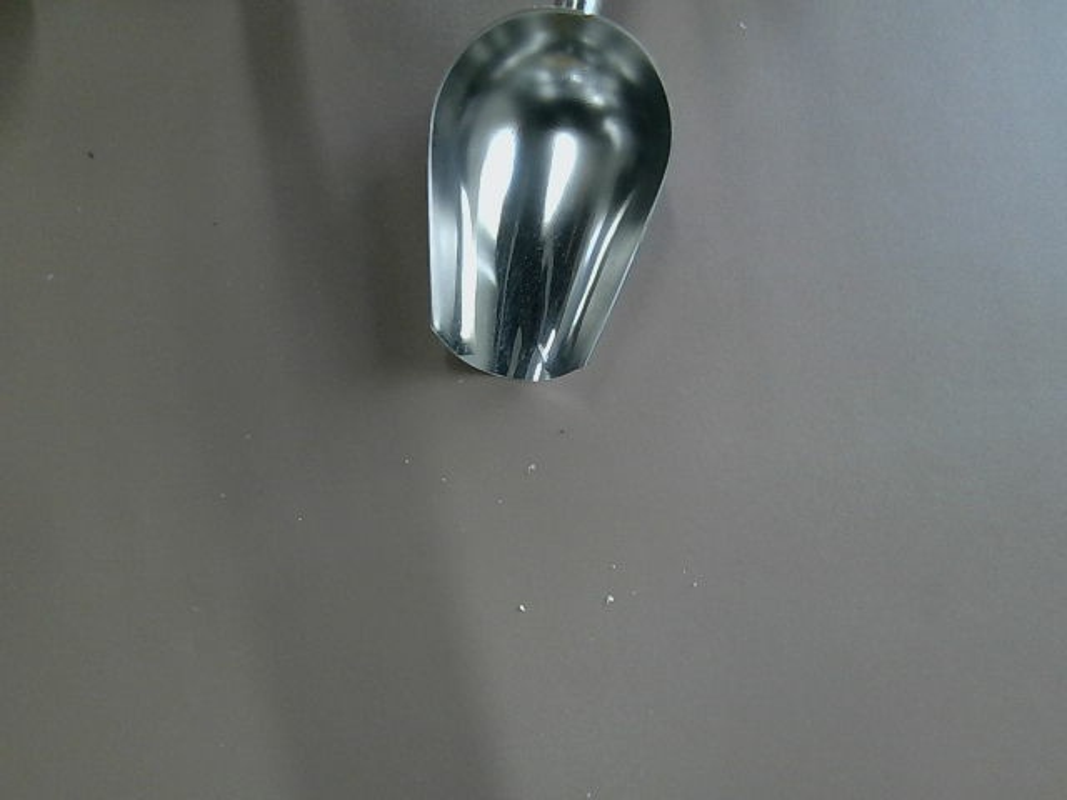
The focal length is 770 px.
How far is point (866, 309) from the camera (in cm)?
34.8
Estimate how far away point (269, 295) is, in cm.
34.8
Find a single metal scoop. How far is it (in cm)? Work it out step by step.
Pixel: (542, 215)
Endpoints: (427, 190), (659, 190)
Apparent size = 659 - 427 = 232 px
Actual size ≈ 9.5 cm
Depth = focal length * actual size / apparent size = 770 * 9.5 / 232 = 31.5 cm
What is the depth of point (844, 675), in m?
0.345
